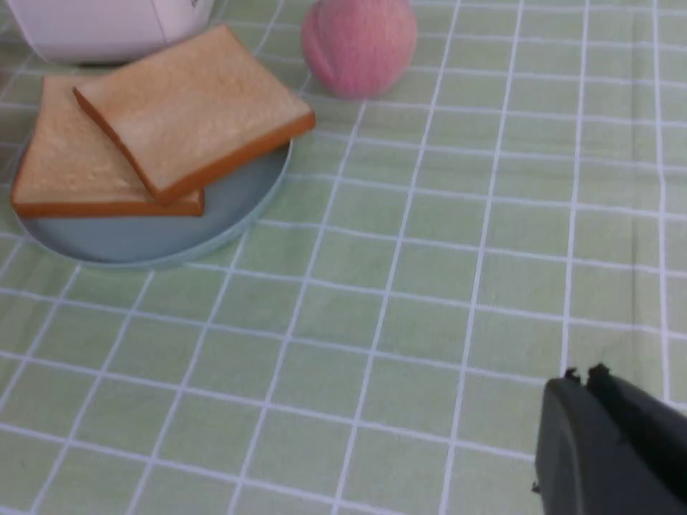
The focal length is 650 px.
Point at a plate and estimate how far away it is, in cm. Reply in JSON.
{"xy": [158, 242], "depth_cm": 41.4}
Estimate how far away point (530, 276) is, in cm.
36.4
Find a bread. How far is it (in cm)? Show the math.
Position in the image: (192, 108)
Opposite edges: (118, 147), (268, 72)
Size in pixels = sqrt((268 - 118)^2 + (147 - 72)^2) = 168 px
Actual size ≈ 11.1 cm
Distance from the camera = focal length * actual size / size in pixels = 650 * 11.1 / 168 = 42.9 cm
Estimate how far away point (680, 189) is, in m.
0.384
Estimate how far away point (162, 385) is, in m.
0.358
